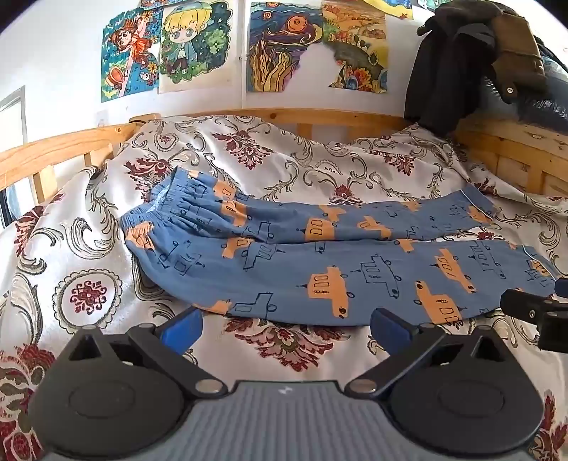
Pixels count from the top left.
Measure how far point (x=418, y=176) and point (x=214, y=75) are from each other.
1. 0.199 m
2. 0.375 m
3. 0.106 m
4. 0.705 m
4.
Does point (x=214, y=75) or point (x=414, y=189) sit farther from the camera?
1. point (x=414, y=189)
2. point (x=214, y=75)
2.
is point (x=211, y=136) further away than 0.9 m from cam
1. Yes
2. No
2.
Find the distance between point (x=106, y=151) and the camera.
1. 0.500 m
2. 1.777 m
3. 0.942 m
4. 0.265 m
1.
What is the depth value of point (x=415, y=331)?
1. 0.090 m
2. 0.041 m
1.
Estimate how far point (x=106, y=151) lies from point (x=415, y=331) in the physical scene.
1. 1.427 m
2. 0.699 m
2.
